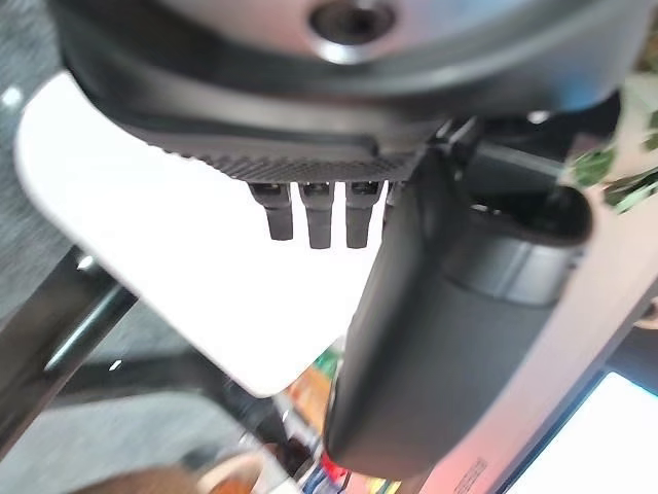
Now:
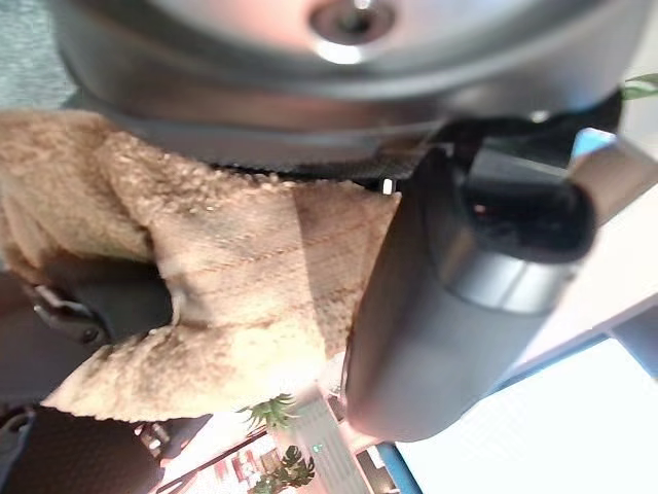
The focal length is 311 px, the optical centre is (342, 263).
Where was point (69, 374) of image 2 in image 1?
out of view
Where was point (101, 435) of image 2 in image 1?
out of view
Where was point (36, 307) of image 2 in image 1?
out of view
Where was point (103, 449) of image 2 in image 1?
out of view
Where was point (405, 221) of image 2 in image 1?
on the gripper
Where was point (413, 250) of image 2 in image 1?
on the gripper
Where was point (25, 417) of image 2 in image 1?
out of view
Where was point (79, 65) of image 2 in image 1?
on the gripper
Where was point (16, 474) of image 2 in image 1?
out of view
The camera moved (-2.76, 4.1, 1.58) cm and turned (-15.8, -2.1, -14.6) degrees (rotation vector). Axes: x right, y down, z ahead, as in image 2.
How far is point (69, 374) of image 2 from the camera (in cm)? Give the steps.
In image 1: out of view, so can't triangulate
Depth: about 10.5 cm
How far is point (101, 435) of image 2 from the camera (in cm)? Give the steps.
In image 1: out of view, so can't triangulate
Depth: about 13.7 cm
